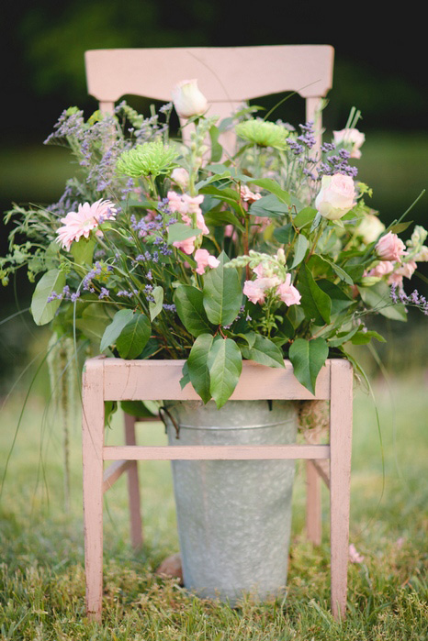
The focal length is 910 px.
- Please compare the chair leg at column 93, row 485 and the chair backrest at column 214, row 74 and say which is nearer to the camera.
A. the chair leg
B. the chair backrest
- A.
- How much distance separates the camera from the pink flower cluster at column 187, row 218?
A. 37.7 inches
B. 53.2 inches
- B.
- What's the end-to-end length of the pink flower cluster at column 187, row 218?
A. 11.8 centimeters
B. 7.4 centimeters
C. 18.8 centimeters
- A.
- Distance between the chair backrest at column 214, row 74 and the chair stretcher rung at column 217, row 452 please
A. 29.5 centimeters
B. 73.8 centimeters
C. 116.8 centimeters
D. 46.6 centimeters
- B.
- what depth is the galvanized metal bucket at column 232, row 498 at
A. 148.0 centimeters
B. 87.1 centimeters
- A.
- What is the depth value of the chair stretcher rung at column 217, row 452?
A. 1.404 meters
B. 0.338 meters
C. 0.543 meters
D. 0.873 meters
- A.
